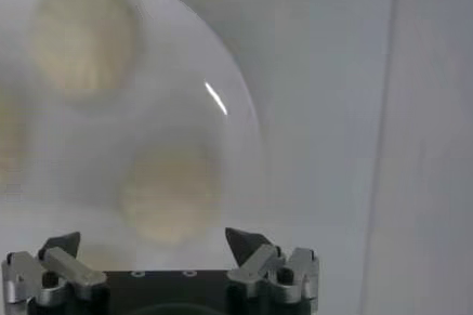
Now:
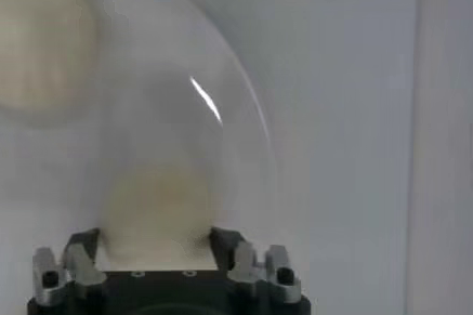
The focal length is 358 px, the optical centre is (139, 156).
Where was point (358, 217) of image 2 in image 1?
[329, 208]
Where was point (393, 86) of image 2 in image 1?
[363, 105]
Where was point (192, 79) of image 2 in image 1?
[206, 83]
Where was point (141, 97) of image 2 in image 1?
[165, 96]
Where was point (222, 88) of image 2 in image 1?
[228, 94]
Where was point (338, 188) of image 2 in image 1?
[314, 184]
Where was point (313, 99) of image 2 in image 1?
[298, 110]
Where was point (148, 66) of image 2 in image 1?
[173, 73]
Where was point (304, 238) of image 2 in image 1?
[284, 221]
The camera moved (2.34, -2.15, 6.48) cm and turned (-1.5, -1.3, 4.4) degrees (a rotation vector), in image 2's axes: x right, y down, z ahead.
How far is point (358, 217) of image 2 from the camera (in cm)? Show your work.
Match in image 1: (329, 208)
Lens distortion: small
With the camera's turn undone = (329, 208) rotated by (1.5, 1.3, -4.4) degrees = (342, 184)
Disparity in y = 184 - 217 = -33 px
Pixels from centre = 184 - 156 = 28 px
Depth = (focal length * move down - pixels from centre * move ahead) / disparity = (358 * (-2.15) - 28 * 6.48) / (-33) = (-769.7 - 181.44) / (-33) = -951.14 / (-33) = 28.8 cm
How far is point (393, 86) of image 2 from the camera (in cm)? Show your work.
Match in image 1: (363, 105)
Lens distortion: small
With the camera's turn undone = (363, 105) rotated by (1.5, 1.3, -4.4) degrees = (371, 77)
Disparity in x = 371 - 393 = -22 px
Pixels from centre = 371 - 139 = 232 px
Depth = (focal length * move right - pixels from centre * move ahead) / disparity = (358 * 2.34 - 232 * 6.48) / (-22) = (837.72 - 1503.36) / (-22) = -665.64 / (-22) = 30.3 cm
